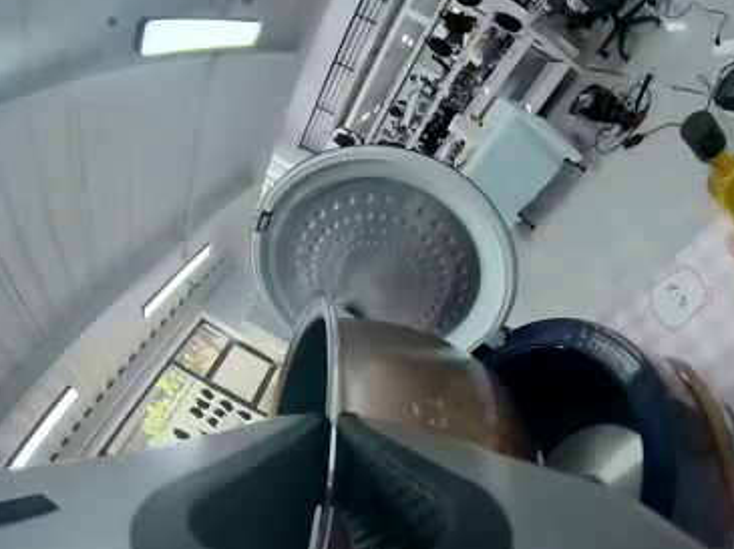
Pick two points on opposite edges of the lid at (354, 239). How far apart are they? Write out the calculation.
Physical size ≈ 25.1 cm
Edges: (255, 227), (516, 260)
Size in pixels = √((516 − 255)² + (260 − 227)²) = 263 px
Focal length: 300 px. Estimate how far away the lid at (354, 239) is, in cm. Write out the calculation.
Depth = focal length × physical size ÷ size in pixels = 300 × 25.1 ÷ 263 = 28.6 cm
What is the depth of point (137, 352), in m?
3.78
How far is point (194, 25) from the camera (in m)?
1.35
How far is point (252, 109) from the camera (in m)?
3.25
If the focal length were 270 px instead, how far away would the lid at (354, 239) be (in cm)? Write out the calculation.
Depth = focal length × physical size ÷ size in pixels = 270 × 25.1 ÷ 263 = 25.8 cm
